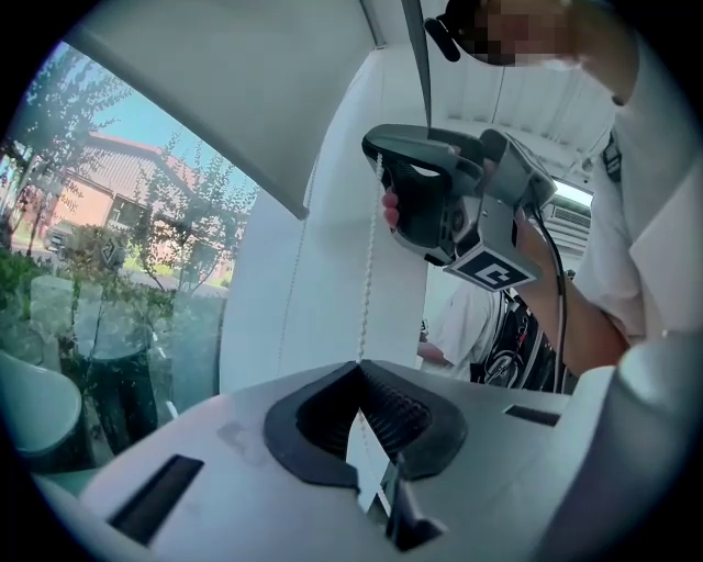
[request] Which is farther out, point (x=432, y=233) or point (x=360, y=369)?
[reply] point (x=432, y=233)
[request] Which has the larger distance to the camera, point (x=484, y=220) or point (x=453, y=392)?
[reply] point (x=484, y=220)
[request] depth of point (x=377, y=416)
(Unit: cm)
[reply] 8.0
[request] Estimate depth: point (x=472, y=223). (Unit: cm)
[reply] 10.4
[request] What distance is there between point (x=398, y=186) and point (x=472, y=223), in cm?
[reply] 7.7
